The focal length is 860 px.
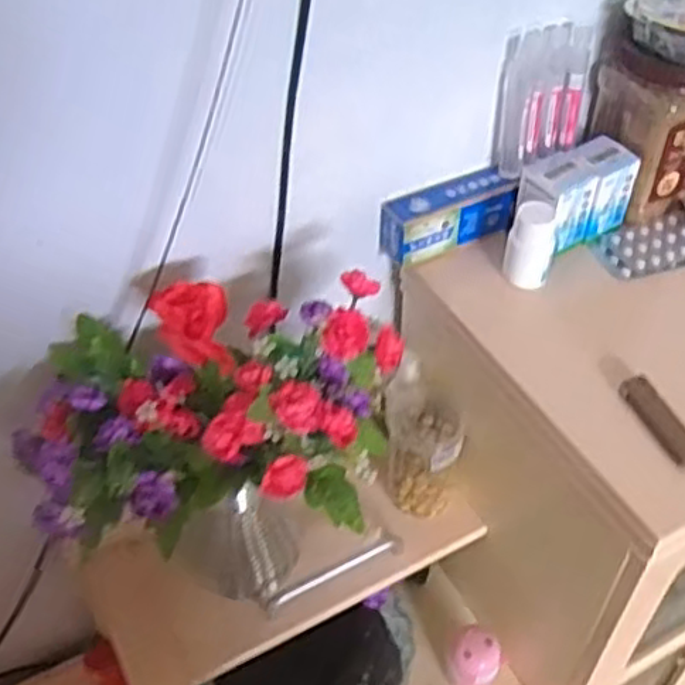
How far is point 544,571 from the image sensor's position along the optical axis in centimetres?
84.3

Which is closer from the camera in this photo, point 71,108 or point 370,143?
point 370,143

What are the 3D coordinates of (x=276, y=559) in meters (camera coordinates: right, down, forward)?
(-0.058, 0.193, 0.767)

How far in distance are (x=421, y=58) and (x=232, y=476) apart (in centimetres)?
34.0

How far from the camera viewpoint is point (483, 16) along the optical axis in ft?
2.136

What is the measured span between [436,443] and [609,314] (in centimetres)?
23.2

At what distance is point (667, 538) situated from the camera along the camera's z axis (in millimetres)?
574

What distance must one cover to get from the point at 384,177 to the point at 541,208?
5.07 inches

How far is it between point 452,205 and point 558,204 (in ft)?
0.280

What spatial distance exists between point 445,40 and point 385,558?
43.9 centimetres

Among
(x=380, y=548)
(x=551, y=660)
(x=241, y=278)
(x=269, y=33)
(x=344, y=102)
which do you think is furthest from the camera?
(x=551, y=660)

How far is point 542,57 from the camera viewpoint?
681mm

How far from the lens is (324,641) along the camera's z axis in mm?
836

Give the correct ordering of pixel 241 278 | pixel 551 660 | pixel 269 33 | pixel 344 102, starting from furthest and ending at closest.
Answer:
pixel 551 660
pixel 241 278
pixel 344 102
pixel 269 33

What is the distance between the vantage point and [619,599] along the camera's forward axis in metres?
0.638

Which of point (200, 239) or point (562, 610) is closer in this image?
point (200, 239)

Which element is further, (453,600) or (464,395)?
(453,600)

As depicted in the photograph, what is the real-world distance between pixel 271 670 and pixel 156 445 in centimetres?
32.9

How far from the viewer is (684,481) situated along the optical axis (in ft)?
1.933

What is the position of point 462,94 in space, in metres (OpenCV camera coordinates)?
(0.096, -0.198, 0.688)

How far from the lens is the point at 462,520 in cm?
80.7

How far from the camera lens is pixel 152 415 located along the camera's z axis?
23.08 inches

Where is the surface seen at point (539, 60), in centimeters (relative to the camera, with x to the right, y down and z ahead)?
(15.7, -22.4, 68.1)
